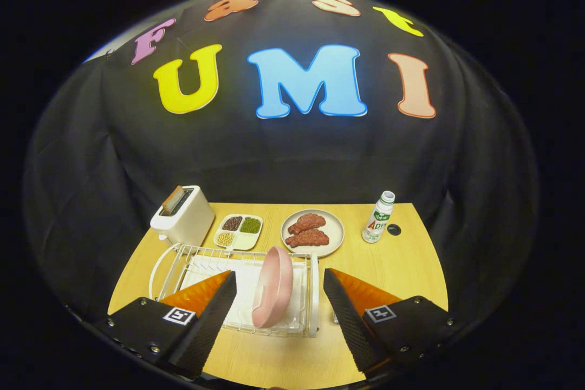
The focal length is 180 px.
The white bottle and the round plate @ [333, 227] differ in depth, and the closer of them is the white bottle.
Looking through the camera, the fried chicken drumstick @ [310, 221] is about fifty-nine centimetres away.
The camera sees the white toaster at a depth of fifty-two centimetres.
